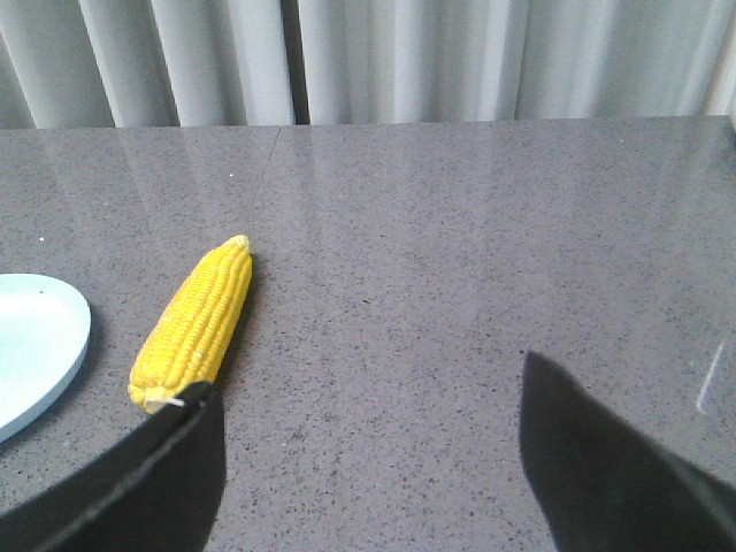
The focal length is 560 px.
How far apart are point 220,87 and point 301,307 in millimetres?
423

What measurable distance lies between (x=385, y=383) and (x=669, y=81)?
1.942 ft

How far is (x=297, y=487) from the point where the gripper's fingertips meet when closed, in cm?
23.6

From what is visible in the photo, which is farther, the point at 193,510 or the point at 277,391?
the point at 277,391

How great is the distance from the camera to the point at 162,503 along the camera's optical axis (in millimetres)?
86

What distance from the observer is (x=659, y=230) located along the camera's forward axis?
20.62 inches

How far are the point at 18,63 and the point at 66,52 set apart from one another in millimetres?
59

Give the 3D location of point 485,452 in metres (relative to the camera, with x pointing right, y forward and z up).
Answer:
(0.073, 0.342, -0.114)

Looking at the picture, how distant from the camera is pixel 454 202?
1.888ft

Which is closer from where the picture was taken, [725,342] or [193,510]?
[193,510]

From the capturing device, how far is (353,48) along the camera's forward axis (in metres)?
0.710

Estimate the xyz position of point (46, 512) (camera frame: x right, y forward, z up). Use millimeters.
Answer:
(-39, 70, -31)

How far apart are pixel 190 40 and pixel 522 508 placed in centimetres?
63.6

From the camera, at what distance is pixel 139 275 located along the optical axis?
1.621 feet

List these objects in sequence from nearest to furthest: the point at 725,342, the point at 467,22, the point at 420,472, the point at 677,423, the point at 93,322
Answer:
the point at 420,472, the point at 677,423, the point at 725,342, the point at 93,322, the point at 467,22

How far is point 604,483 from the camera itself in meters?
0.082

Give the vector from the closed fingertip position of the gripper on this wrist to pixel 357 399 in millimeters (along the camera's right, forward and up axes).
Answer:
(-8, 260, -59)

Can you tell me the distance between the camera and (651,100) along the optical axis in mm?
740

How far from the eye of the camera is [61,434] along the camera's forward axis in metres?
0.362

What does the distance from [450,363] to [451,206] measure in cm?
21.5

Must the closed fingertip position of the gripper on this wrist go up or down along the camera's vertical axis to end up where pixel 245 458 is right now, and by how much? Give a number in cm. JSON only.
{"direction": "down", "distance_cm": 8.6}

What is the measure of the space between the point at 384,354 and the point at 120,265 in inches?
10.25

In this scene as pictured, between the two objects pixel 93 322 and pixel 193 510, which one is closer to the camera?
pixel 193 510

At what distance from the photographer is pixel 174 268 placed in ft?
1.642

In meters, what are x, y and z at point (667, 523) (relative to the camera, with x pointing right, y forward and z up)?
(0.035, 0.065, -0.030)

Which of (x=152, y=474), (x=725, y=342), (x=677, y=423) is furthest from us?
(x=725, y=342)

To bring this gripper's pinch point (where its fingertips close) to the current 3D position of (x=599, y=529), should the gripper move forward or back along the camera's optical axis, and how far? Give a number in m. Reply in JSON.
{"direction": "back", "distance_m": 0.032}
